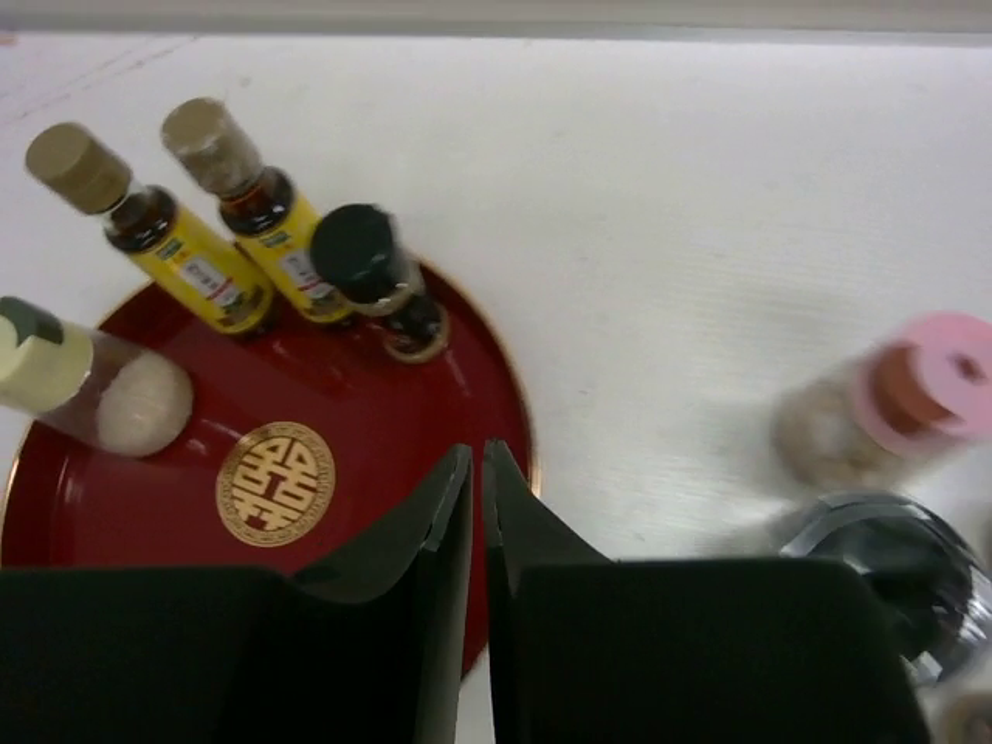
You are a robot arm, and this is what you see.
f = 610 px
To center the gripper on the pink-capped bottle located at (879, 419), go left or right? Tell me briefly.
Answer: From what I can see, right.
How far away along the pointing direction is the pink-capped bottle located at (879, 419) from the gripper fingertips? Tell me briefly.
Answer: Approximately 50 mm.
